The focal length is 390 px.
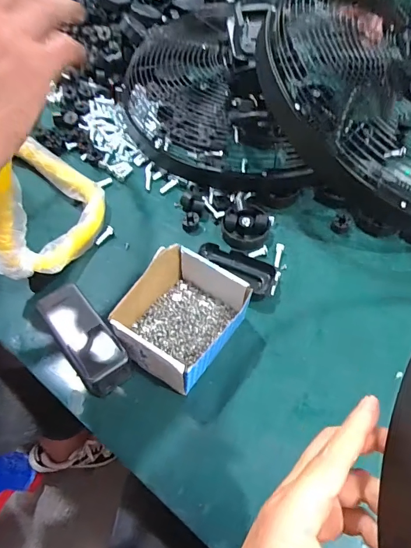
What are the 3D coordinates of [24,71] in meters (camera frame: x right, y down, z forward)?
(-0.120, -0.132, 0.268)

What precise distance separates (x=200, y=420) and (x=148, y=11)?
2.688 feet

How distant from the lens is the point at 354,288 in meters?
0.54

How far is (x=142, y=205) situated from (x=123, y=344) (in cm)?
25.5

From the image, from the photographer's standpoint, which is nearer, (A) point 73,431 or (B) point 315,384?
(B) point 315,384

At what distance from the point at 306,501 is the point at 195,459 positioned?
0.704 ft

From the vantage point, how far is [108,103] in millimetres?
729

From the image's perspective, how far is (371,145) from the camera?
0.61 metres

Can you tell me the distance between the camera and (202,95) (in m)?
0.76

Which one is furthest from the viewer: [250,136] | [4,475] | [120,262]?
[4,475]

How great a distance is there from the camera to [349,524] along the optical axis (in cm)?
24.5

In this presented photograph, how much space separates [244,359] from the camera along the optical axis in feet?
1.54

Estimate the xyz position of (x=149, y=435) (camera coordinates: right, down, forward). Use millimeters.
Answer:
(-62, 180, 417)

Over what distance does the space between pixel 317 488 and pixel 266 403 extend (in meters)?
0.23

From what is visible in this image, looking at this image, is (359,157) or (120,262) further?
(359,157)

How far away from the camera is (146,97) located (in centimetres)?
73.0

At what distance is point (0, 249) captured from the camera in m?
0.42

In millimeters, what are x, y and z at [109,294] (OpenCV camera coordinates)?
(-129, 30, 521)

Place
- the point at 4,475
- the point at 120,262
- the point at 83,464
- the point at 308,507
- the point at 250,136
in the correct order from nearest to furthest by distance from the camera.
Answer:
the point at 308,507
the point at 120,262
the point at 250,136
the point at 4,475
the point at 83,464

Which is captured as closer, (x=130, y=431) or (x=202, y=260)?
(x=130, y=431)

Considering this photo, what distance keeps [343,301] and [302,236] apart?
4.52 inches

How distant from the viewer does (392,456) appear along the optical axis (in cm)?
23.7

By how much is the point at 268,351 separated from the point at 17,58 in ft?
1.23
